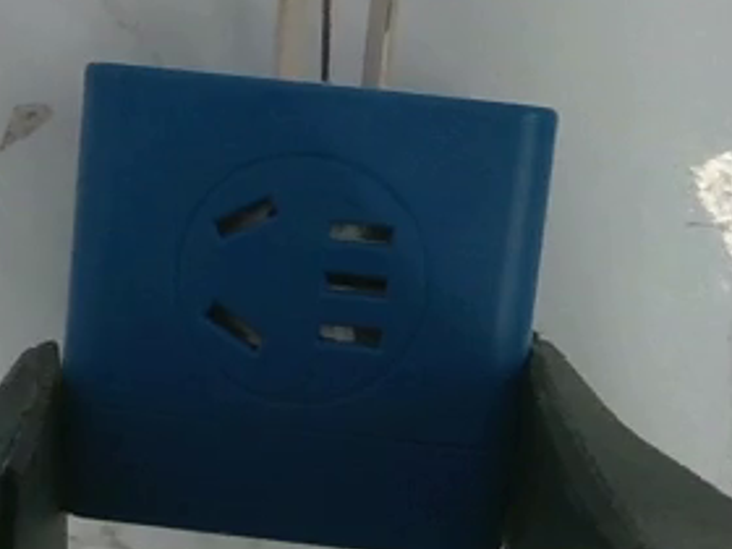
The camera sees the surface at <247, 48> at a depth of 181mm.
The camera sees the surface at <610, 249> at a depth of 189mm.
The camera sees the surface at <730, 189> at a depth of 188mm.
